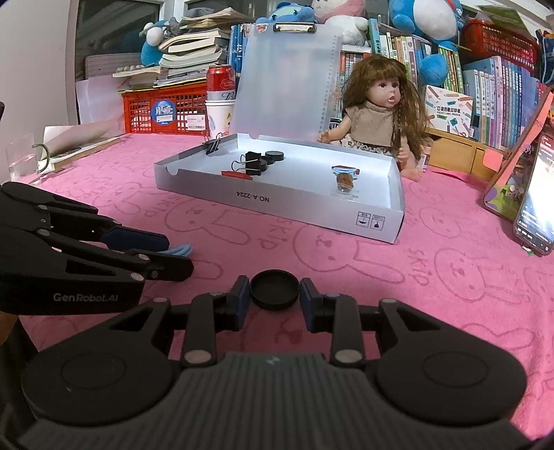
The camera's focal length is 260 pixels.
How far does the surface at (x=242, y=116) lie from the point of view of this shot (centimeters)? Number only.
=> 54.3
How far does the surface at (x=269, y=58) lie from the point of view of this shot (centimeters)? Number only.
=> 50.3
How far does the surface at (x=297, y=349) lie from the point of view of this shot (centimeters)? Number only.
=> 13.6
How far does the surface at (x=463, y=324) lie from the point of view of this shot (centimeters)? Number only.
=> 14.3
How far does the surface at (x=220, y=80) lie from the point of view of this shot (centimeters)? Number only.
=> 49.2
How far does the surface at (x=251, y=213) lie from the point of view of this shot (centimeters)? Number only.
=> 26.9
